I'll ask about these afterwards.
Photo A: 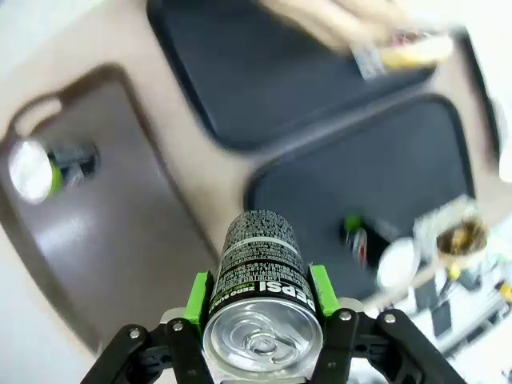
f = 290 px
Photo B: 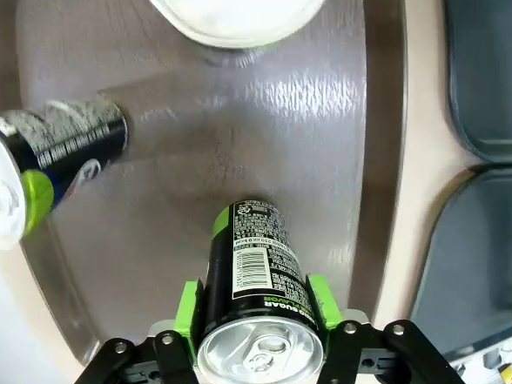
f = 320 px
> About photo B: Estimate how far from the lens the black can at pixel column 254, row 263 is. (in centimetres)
14.6 cm.
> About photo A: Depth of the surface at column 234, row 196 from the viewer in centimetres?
Close to 35.1 cm.
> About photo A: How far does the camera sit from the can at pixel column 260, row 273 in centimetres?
Roughly 13.9 cm.
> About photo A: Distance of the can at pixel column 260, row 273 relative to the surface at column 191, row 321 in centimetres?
Looks like 4.1 cm.
